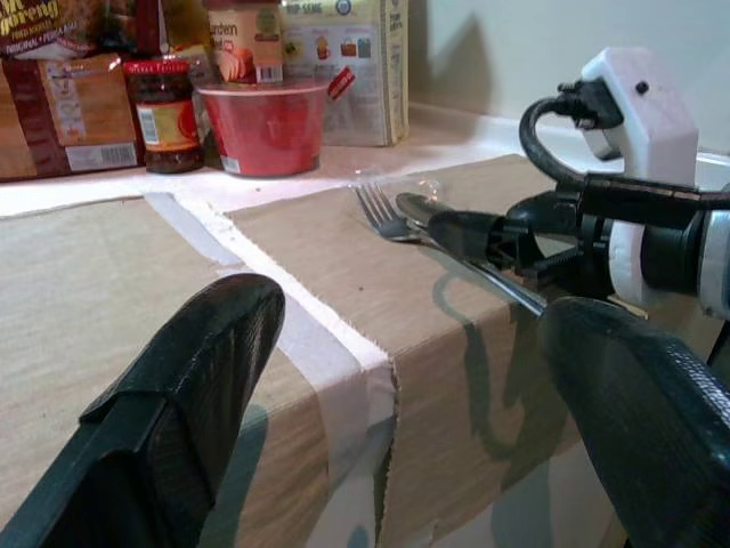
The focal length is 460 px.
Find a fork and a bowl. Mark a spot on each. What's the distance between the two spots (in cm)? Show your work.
Fork: pixel (391, 225), depth ≈ 33.2 cm
Bowl: pixel (267, 125), depth ≈ 44.0 cm
Gap across the image ≈ 15.6 cm
Depth gap = 44.0 - 33.2 = 10.8 cm
Total distance = √(gap across the image² + depth gap²) = √(15.6² + 10.8²) = 19.0 cm
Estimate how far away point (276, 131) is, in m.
0.446
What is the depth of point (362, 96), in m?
0.556
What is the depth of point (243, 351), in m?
0.082
